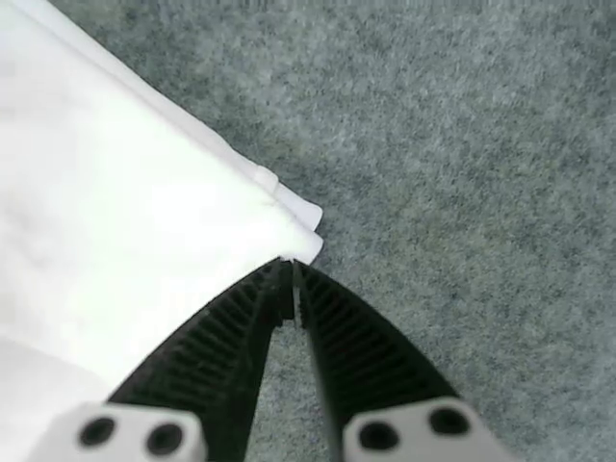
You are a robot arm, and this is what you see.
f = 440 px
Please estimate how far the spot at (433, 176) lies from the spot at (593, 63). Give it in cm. 6.9 centimetres
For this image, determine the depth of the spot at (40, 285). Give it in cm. 14.3 centimetres
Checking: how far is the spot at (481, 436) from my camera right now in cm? 7.2 centimetres
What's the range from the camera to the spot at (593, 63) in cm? 15.5 centimetres
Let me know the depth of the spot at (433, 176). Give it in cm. 15.8 centimetres
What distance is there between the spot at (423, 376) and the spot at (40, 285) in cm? 12.3 centimetres
